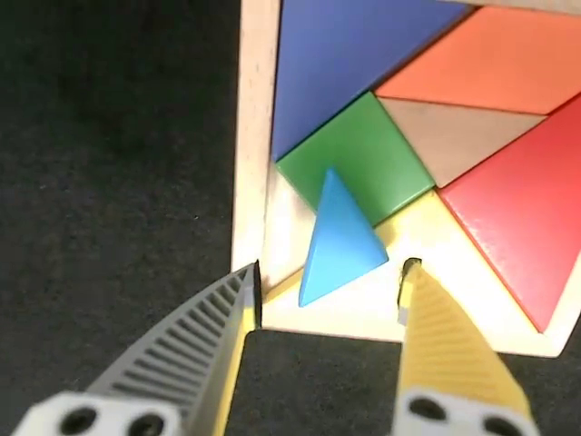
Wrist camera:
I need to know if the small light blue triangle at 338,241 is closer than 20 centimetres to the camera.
Yes.
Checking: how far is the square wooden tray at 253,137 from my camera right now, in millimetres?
Somewhere near 129 millimetres.
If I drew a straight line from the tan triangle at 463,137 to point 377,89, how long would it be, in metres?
I'd say 0.031 metres.
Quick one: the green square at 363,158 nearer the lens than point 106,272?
Yes.
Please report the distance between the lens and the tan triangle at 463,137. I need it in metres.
About 0.127 metres from the camera.
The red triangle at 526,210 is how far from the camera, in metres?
Looks like 0.131 metres.
